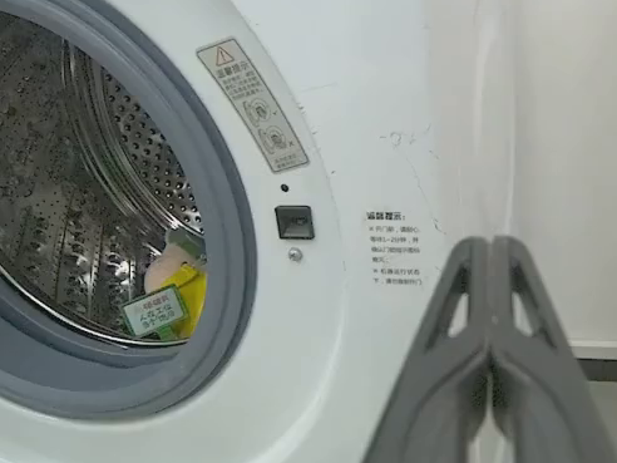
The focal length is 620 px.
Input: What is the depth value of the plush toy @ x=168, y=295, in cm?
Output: 64.3
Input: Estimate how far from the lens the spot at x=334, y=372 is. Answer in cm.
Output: 40.9
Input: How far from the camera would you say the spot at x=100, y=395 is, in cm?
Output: 52.9
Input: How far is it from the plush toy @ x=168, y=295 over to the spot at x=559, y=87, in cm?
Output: 52.6
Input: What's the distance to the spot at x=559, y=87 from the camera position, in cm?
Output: 75.5
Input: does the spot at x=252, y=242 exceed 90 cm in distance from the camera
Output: nope
